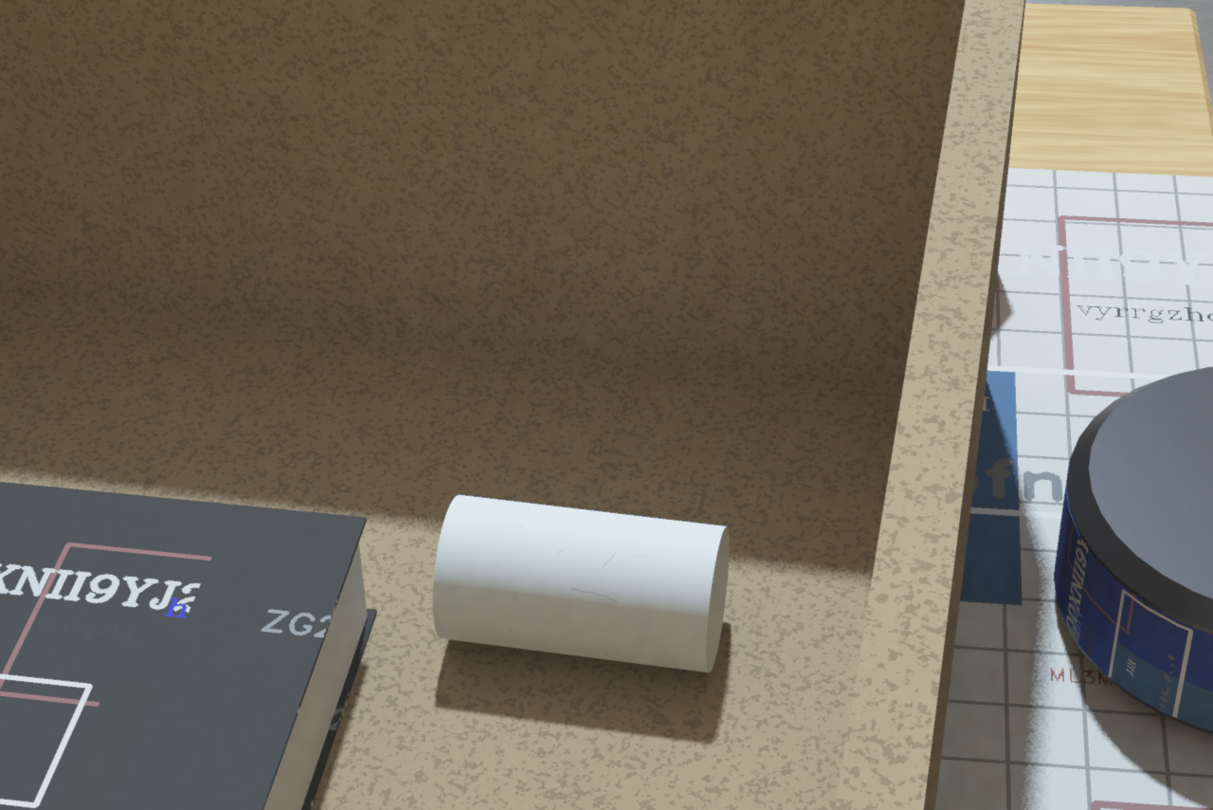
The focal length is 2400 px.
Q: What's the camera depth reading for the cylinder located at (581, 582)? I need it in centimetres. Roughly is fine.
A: 47 cm, roughly.
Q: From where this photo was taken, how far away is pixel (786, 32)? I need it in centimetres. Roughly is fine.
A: Depth: 50 cm.
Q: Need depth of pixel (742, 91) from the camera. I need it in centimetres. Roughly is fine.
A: Close to 51 cm.
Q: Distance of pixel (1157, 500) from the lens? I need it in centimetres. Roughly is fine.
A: It's roughly 48 cm from the lens.
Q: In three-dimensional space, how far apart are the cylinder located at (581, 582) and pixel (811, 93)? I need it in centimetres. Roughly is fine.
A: About 12 cm apart.
